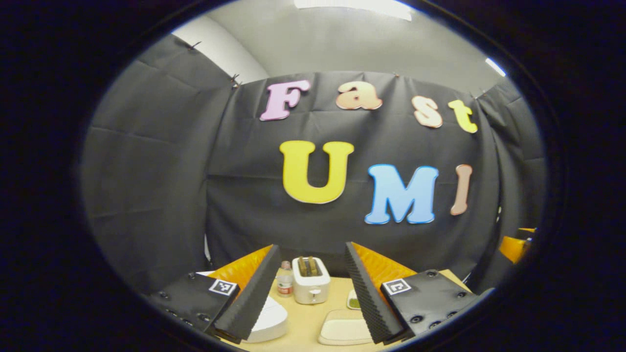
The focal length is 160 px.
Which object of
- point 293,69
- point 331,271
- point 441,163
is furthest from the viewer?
point 293,69

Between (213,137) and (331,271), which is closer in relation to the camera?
(331,271)

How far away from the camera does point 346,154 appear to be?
581mm

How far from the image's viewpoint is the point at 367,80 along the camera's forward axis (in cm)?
57.9

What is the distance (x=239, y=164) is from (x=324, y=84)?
60.6cm

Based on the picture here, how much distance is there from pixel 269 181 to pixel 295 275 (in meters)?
0.455

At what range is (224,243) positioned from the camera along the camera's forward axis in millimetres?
697

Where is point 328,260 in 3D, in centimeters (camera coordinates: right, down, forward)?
(6.6, 39.4, 58.0)

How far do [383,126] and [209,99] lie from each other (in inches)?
36.58

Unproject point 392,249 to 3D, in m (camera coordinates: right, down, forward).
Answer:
(0.332, 0.331, 0.528)

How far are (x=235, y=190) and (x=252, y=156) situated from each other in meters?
0.207

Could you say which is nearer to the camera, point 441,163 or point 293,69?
point 441,163

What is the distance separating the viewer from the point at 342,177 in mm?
578

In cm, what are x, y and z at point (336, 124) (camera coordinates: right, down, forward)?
(9.8, -25.8, 60.1)

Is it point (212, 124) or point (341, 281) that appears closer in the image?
point (341, 281)

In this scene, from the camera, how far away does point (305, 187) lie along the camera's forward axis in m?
0.606

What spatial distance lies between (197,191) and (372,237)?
2.812ft

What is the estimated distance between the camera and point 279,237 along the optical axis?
0.627 meters

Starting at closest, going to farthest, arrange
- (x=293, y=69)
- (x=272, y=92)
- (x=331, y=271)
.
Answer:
(x=331, y=271) < (x=272, y=92) < (x=293, y=69)

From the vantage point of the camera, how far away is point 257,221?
2.144ft

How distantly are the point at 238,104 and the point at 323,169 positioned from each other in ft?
2.156

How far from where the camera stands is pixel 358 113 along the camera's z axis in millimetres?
584

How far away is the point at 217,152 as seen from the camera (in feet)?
2.393
